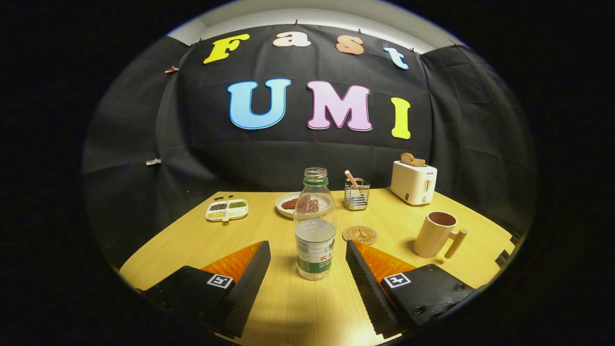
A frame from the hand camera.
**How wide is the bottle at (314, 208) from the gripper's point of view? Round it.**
~0.05 m

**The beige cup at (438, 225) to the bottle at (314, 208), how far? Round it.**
~0.25 m

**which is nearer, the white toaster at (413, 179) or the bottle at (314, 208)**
the bottle

